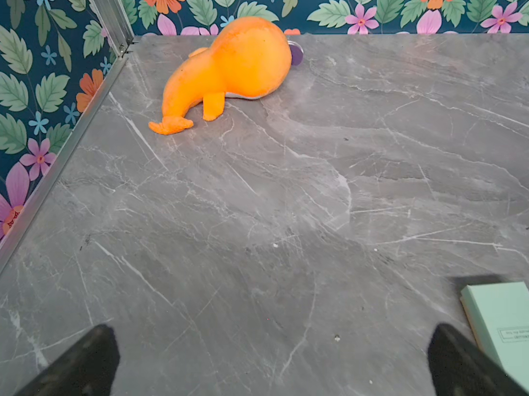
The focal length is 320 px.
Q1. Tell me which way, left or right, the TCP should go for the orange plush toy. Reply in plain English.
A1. From what I can see, left.

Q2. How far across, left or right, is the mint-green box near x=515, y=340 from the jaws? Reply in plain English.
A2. 192 millimetres to the right to line up with the mint-green box near x=515, y=340.

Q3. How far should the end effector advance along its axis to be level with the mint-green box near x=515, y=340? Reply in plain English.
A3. 108 millimetres or so.

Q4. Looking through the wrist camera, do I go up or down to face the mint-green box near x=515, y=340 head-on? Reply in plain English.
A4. Head down to aim at the mint-green box near x=515, y=340.

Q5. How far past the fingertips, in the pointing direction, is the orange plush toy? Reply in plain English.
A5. About 382 millimetres, forward only.

